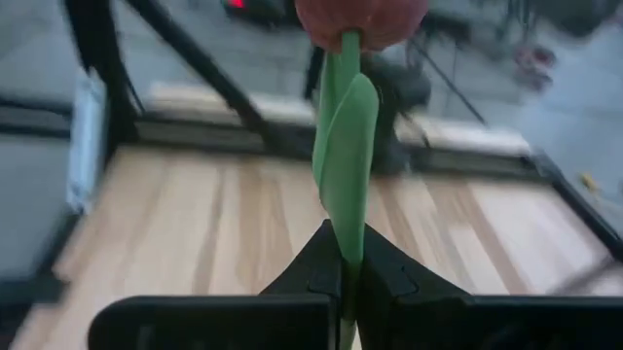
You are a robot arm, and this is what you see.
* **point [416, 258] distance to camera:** 395 millimeters.
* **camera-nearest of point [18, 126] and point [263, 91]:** Point [18, 126].
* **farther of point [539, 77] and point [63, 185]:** Point [539, 77].
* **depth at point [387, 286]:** 63 millimeters.
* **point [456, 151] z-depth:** 572 millimeters.
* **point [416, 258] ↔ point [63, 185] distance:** 431 millimeters.
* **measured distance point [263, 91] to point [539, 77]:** 3306 millimeters.
